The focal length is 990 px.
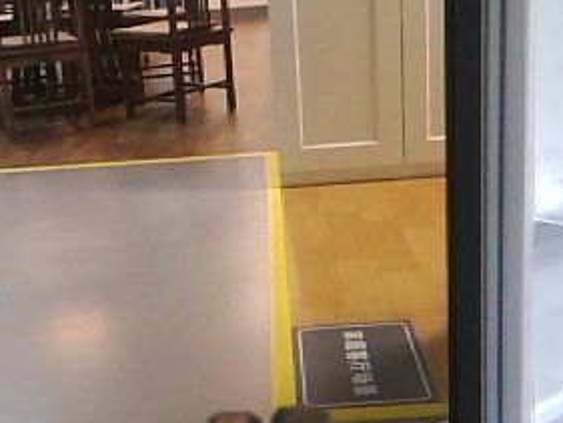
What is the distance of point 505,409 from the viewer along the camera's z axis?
1132 millimetres

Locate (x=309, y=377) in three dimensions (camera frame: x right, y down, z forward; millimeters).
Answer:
(64, 378, 2236)

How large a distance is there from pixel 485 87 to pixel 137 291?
193.9 centimetres

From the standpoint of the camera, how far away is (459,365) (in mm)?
1145

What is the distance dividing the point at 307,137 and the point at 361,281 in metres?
1.280

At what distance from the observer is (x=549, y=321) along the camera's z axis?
115.6 cm

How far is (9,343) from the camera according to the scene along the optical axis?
254.6 cm

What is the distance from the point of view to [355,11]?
3.813 metres

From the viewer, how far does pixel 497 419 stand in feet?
3.730

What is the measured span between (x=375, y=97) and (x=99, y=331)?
5.772 ft

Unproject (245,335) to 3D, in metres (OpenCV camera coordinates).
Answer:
(-0.091, 0.313, 2.474)

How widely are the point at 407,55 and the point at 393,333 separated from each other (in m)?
1.713

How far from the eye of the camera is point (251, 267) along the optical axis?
2951mm

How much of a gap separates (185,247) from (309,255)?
42.2cm

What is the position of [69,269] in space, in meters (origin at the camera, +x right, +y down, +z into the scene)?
(-0.664, 0.182, 3.081)

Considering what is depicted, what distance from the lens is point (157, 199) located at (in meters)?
3.760

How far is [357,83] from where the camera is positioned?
3900mm
